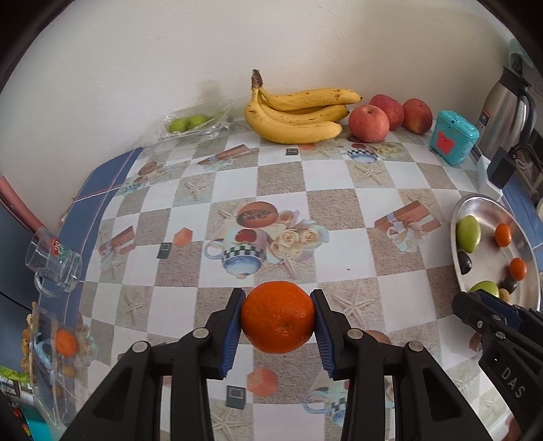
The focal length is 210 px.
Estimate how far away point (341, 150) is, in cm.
30.1
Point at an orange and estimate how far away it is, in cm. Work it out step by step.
Pixel: (278, 311)
Edges: (240, 317), (314, 317)
Size in pixels = 314 - 240 = 74 px
Real size: about 3.4 cm
Distance = focal length * real size / size in pixels = 210 * 3.4 / 74 = 9.6 cm
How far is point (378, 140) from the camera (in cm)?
29.6
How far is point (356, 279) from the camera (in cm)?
20.1
